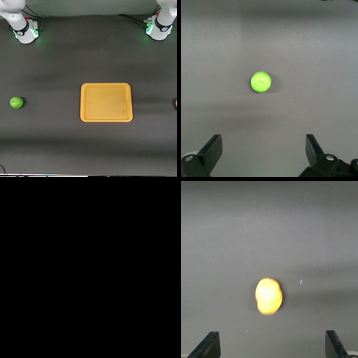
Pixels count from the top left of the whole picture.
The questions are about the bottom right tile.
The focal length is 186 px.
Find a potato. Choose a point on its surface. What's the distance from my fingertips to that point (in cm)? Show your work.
Where the fingertips would meet: at (273, 343), depth ≈ 16.4 cm
Potato: at (268, 296), depth ≈ 47.6 cm
Forward = object depth − fingertip depth = 47.6 − 16.4 = 31.2 cm
Right of the fingertips ≈ -3.1 cm
Down from the fingertips ≈ -0.4 cm
Total distance = √(forward² + right² + down²) = √(31.2² + (-3.1)² + (-0.4)²) = 31.4 cm
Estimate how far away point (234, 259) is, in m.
0.510
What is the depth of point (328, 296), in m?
0.520
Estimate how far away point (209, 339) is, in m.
0.134
